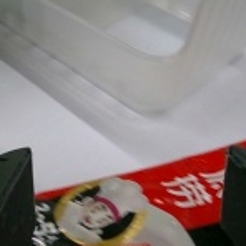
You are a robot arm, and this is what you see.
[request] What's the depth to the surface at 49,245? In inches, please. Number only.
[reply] 5.4
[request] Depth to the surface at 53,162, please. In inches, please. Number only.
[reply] 8.6
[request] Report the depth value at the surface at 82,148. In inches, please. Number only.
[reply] 9.0
